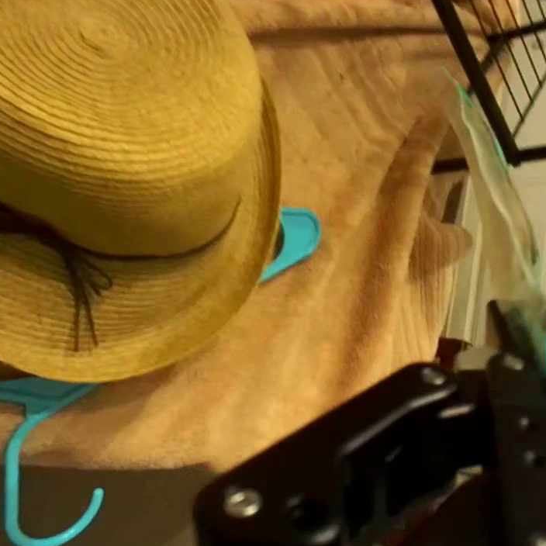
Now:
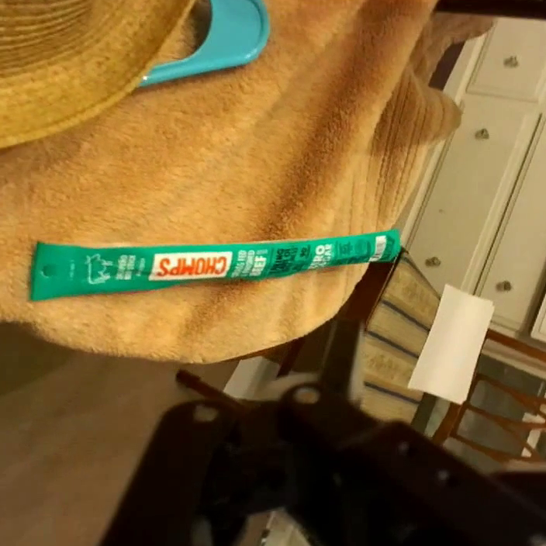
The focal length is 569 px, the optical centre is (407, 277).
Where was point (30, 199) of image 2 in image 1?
[196, 380]
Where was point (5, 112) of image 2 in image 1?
[184, 333]
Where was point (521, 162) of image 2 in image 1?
out of view
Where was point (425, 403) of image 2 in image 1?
hidden
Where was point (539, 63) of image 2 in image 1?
out of view
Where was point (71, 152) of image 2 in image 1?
[215, 342]
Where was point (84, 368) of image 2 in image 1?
hidden
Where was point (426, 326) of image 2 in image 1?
hidden
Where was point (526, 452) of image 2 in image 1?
out of view
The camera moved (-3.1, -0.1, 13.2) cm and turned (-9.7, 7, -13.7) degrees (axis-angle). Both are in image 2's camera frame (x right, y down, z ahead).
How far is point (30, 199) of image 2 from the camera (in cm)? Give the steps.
Match in image 1: (196, 380)
Lens distortion: small
Corrected for the turn = (196, 380) rotated by (9.7, -7, 13.7) degrees = (108, 223)
Disparity in x = 108 - 30 = 78 px
Pixels from centre = 108 - 407 = -299 px
Depth = (focal length * move right - pixels from centre * move ahead) / disparity = (569 * (-3.1) - (-299) * 13.2) / 78 = (-1763.9 - (-3946.8)) / 78 = 2182.9 / 78 = 28.0 cm
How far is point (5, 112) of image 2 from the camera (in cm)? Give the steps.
Match in image 1: (184, 333)
Lens distortion: small
Corrected for the turn = (184, 333) rotated by (9.7, -7, 13.7) degrees = (103, 171)
Disparity in x = 103 - 5 = 98 px
Pixels from centre = 103 - 407 = -304 px
Depth = (focal length * move right - pixels from centre * move ahead) / disparity = (569 * (-3.1) - (-304) * 13.2) / 98 = (-1763.9 - (-4012.8)) / 98 = 2248.9 / 98 = 22.9 cm
